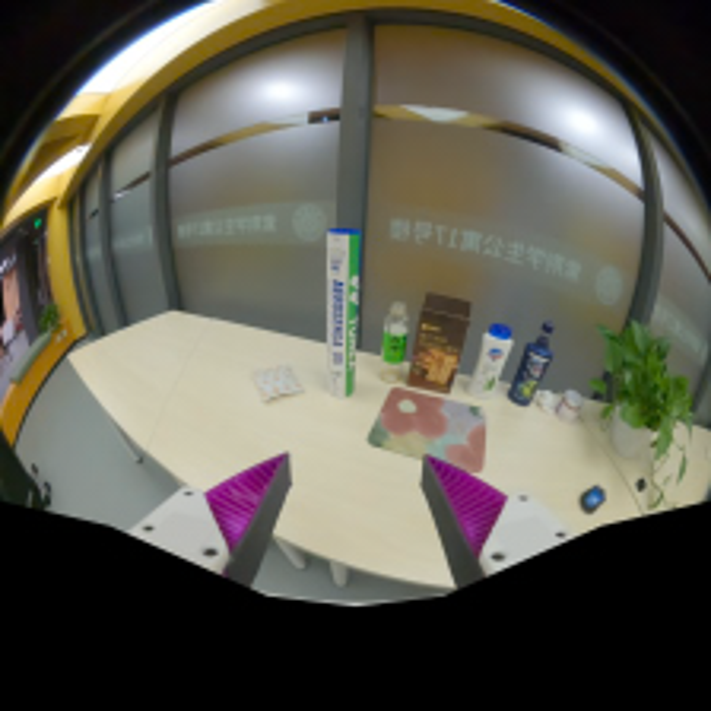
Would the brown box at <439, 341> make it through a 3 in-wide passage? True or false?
false
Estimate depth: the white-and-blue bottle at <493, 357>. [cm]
approximately 61.6 cm
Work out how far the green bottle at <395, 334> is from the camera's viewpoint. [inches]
approximately 25.9 in
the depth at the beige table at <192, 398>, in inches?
approximately 25.0 in
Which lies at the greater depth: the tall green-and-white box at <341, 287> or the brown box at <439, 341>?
the brown box
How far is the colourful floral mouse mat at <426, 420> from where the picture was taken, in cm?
approximately 61.4 cm
